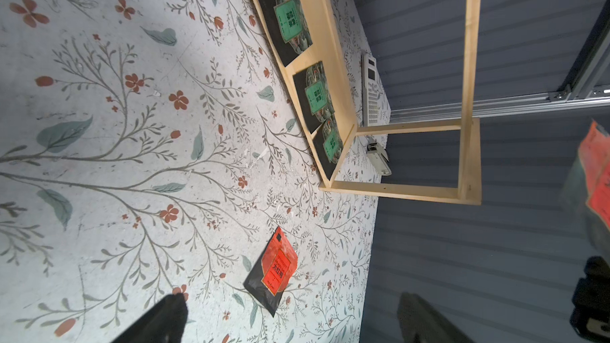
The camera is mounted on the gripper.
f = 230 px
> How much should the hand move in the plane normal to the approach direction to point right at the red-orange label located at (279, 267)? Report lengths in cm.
1.4 cm to the left, then 16.7 cm down
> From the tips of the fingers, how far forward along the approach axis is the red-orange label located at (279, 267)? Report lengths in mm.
172 mm
